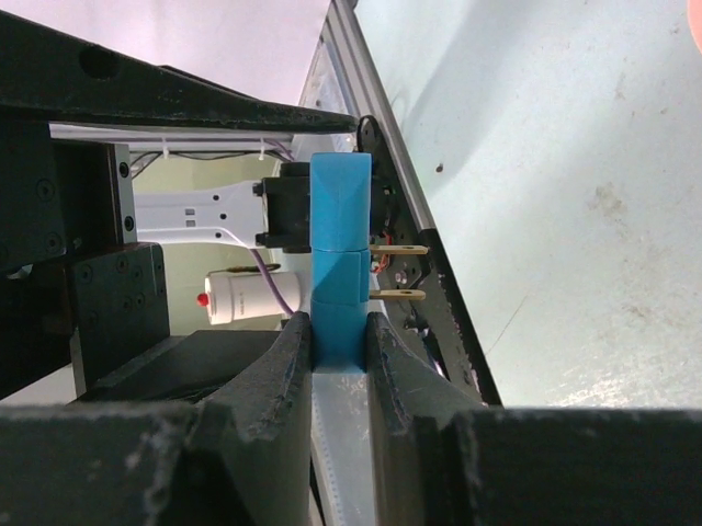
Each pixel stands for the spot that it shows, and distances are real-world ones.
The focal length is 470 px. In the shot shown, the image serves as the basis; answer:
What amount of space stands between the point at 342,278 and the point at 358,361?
0.077 feet

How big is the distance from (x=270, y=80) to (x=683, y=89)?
0.607 m

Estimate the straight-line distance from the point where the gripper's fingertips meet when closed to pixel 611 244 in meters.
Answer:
0.212

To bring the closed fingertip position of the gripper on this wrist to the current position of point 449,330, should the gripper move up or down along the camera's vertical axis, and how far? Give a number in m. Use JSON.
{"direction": "down", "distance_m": 0.046}

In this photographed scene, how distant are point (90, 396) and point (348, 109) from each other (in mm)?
526

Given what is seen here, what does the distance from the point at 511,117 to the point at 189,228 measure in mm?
290

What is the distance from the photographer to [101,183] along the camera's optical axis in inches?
6.66

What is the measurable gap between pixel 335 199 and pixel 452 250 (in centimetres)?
32.8

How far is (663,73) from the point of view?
0.249m

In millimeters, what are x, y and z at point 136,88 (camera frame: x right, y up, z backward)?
(-55, 45, -119)

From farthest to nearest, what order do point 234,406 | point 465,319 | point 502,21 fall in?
point 465,319
point 502,21
point 234,406

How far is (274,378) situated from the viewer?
90mm

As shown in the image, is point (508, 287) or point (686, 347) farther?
point (508, 287)

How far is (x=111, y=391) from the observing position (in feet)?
0.459

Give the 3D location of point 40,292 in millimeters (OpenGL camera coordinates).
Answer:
(-96, -9, -143)

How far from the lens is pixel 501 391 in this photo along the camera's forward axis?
38.7 cm

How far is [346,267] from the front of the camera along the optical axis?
0.406 feet

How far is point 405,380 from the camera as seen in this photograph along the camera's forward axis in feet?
0.292

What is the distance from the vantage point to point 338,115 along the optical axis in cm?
15.3

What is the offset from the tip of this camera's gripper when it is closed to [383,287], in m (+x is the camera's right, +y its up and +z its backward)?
(0.041, -0.011, -0.401)

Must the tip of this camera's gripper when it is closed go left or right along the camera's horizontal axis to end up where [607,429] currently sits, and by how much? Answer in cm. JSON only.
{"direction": "right", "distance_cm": 2.1}

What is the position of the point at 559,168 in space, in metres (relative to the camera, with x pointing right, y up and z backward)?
(0.139, 0.063, -0.316)

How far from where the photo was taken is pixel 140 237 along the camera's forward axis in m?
0.420

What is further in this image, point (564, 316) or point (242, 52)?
point (242, 52)

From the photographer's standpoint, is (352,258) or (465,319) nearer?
(352,258)

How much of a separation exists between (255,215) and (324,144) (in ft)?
0.934

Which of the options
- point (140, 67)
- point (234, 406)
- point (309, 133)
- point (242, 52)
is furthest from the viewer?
point (242, 52)
